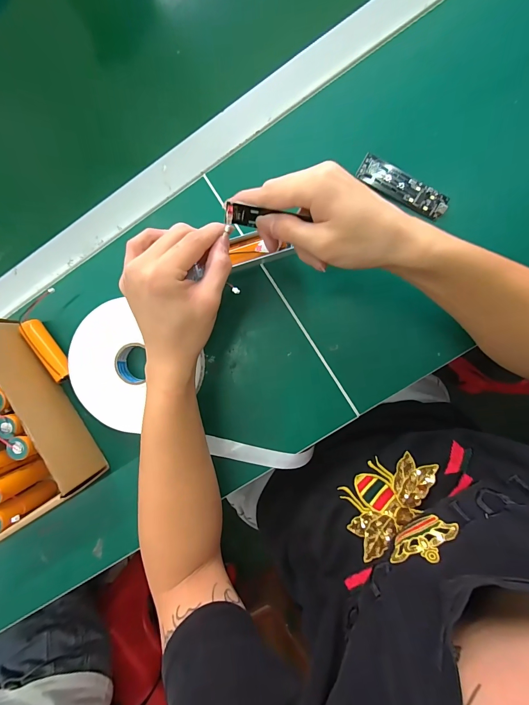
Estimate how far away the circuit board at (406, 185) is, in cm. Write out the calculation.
Endpoints: (360, 164), (444, 214)
Actual size ≈ 9.6 cm
Apparent size = √((444 - 360)² + (214 - 164)²) = 98 px
Focal length ≈ 320 px
Distance from the camera = focal length × actual size / apparent size = 320 × 9.6 / 98 = 31.3 cm
